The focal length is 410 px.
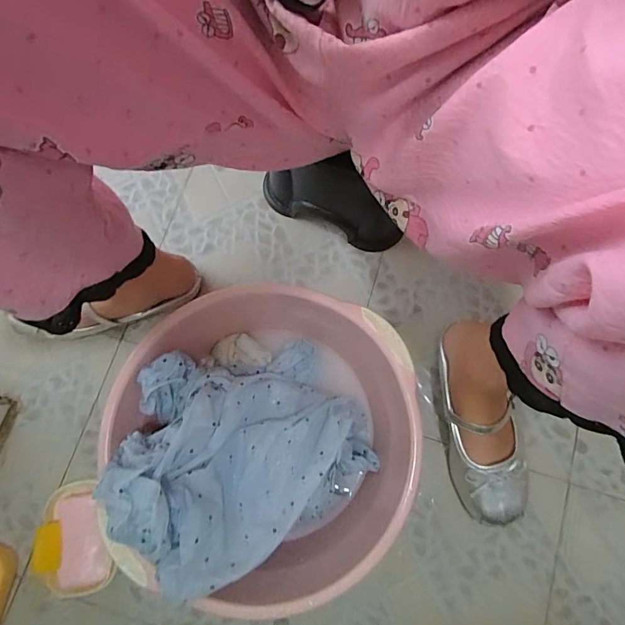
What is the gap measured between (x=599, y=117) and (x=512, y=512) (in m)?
0.425

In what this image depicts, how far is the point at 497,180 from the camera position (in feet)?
0.861

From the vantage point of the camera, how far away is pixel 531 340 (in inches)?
11.91

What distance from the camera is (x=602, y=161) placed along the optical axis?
195 millimetres

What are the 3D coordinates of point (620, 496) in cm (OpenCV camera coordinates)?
(37.6, 22.5, 49.5)

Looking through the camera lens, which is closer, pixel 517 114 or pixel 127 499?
pixel 517 114

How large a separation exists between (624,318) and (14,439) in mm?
624

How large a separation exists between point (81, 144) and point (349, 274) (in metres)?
0.380

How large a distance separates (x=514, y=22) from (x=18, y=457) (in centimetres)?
65.7

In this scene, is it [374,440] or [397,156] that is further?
[374,440]

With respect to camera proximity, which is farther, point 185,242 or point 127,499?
point 185,242

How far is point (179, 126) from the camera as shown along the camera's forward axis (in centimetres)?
28.8

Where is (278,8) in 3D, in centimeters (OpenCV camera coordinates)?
(-2.2, -19.7, 26.2)

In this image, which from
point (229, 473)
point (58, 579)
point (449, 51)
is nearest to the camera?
point (449, 51)

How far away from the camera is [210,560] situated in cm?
35.7

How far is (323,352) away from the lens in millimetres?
525

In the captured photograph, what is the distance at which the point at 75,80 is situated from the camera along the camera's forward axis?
212 millimetres

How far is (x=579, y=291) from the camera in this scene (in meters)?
0.196

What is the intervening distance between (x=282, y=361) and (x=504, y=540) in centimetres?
34.1

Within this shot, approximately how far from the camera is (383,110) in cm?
31.7

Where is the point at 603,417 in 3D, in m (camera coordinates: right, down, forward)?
(0.188, 0.068, 0.262)

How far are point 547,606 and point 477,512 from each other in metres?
0.138

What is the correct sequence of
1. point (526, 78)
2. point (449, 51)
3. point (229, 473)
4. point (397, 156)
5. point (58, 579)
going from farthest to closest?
point (58, 579)
point (229, 473)
point (397, 156)
point (449, 51)
point (526, 78)
